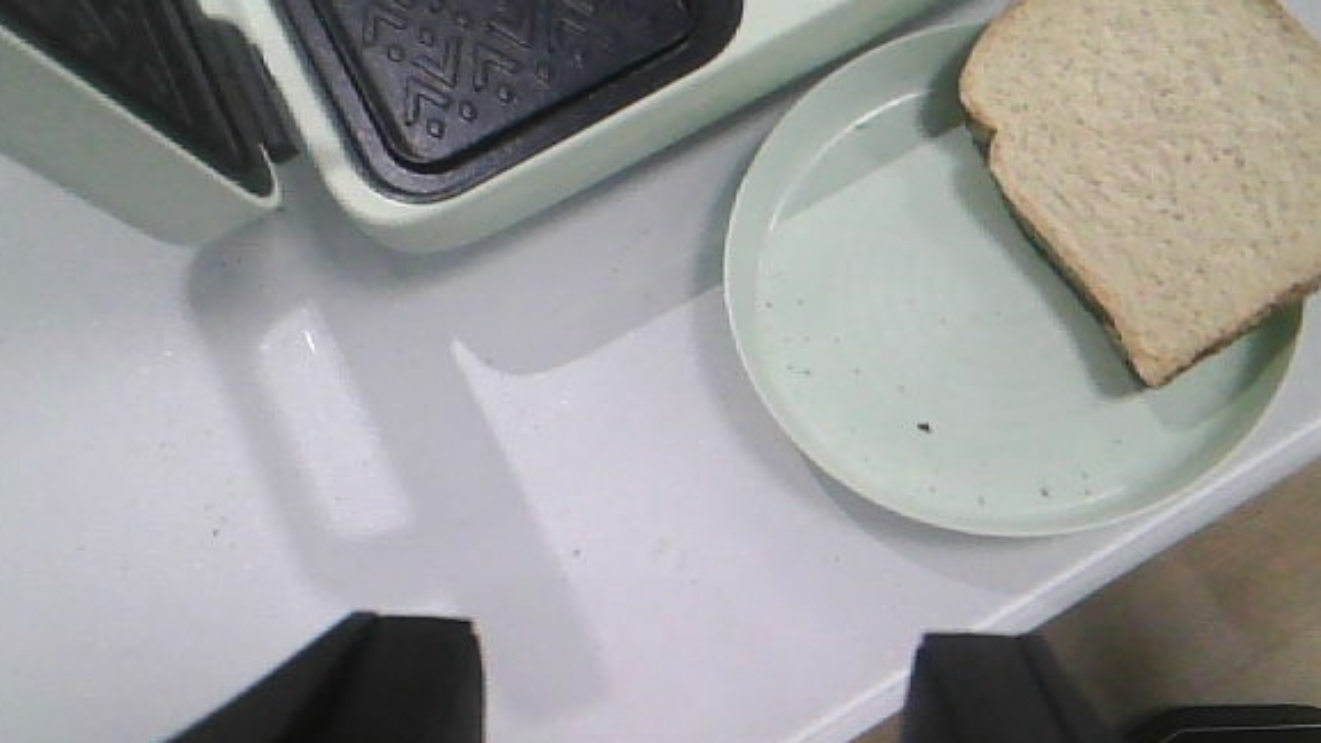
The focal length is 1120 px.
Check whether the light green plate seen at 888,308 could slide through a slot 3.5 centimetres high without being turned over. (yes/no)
Yes.
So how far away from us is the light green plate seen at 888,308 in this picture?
38.6 centimetres.
